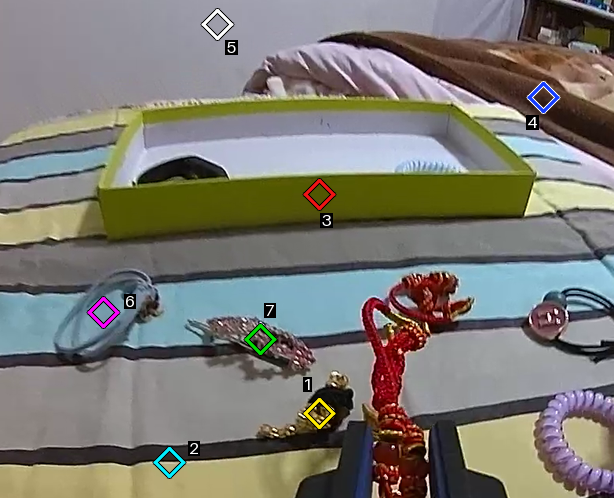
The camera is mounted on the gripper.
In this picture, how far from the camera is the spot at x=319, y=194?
It's about 282 mm away.
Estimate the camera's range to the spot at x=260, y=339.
Depth: 201 mm.
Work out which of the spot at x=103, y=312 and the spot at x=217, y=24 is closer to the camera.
Pretty sure it's the spot at x=103, y=312.
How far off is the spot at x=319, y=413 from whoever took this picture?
167 mm or so.
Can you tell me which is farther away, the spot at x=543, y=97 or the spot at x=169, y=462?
The spot at x=543, y=97 lies farther out.
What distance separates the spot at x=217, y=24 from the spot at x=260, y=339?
Straight line: 1345 mm.
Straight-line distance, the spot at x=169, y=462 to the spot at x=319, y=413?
Close to 59 mm.
